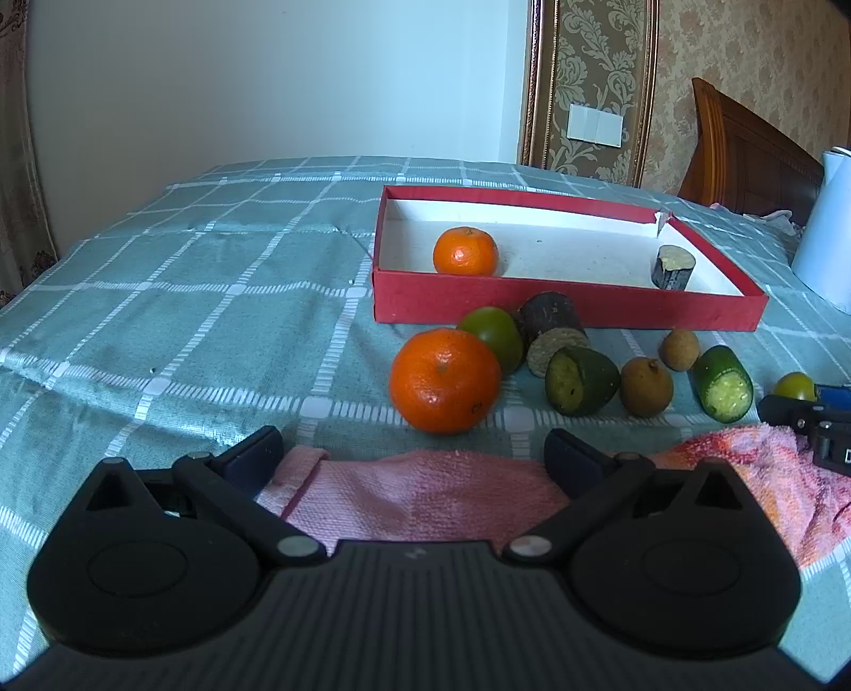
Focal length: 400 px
If I'm looking through this camera, how far away is the pink towel at pixel x=418, y=495? 11.9 cm
Judging by the image, how wide do you think the orange at pixel x=444, y=375 is? 4.3 cm
Camera distance of the red box? 33.7 cm
Find the depth of the orange at pixel x=444, y=375. 14.6 cm
